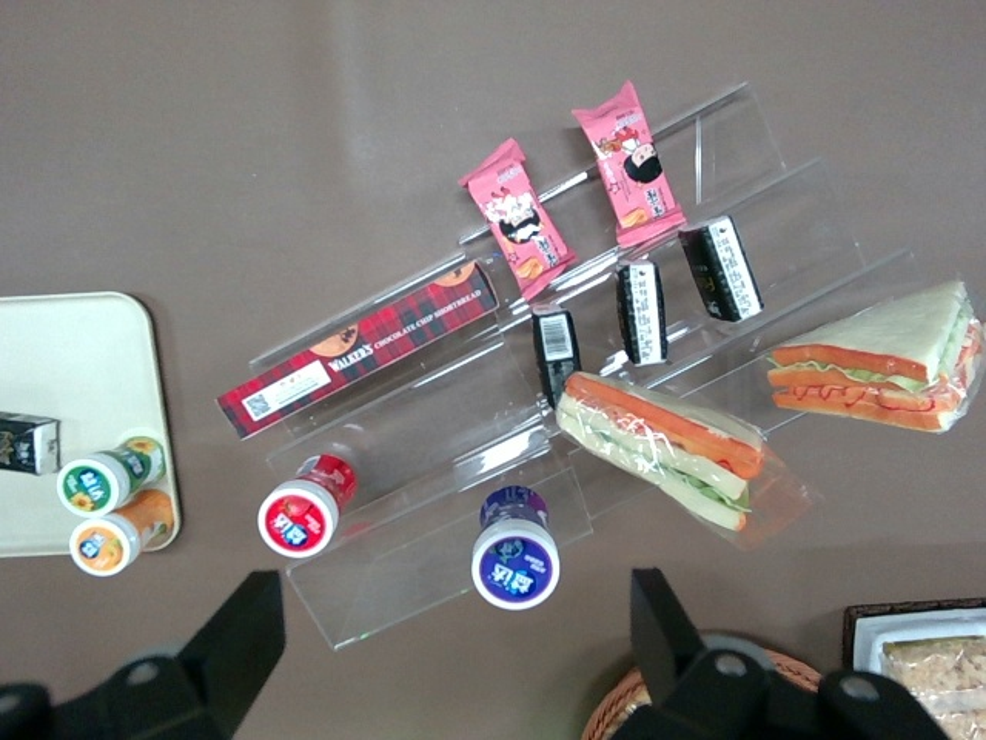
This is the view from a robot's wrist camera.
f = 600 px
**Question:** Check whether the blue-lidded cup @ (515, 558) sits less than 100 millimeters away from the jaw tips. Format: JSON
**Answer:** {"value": false}

